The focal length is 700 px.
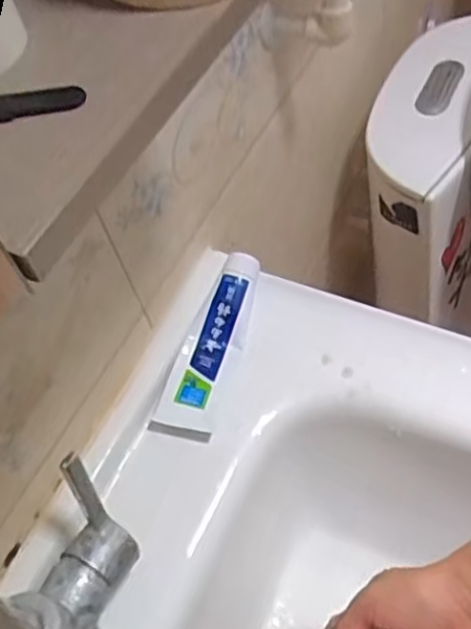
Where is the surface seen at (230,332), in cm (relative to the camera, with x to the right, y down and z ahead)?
(-0.3, 1.5, 62.2)

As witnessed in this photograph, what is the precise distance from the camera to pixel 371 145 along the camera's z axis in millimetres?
823

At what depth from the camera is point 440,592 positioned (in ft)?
1.368

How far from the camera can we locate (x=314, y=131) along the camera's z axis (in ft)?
2.838

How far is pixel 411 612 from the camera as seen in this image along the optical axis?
0.420 m

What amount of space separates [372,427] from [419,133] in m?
0.411

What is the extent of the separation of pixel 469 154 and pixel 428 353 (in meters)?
0.346

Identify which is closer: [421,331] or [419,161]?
[421,331]

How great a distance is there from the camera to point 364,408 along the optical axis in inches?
23.13

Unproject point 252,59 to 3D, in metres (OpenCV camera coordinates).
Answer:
(0.017, -0.234, 0.638)

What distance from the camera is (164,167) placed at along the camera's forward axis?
55.9cm

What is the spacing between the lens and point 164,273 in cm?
61.6

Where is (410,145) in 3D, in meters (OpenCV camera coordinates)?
(0.210, -0.202, 0.818)

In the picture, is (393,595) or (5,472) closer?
(393,595)

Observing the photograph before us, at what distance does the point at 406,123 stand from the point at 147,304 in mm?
427

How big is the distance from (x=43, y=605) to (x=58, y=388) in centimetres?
15.7

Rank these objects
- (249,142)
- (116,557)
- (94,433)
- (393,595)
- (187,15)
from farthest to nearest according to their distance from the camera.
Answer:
(249,142), (94,433), (116,557), (393,595), (187,15)

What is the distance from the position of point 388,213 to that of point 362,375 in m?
0.336

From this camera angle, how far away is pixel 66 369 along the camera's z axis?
0.531 m

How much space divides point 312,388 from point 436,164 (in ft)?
1.173

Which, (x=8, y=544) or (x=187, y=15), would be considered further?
(x=8, y=544)

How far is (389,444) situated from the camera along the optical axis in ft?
1.931

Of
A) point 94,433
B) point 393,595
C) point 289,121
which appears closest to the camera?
point 393,595
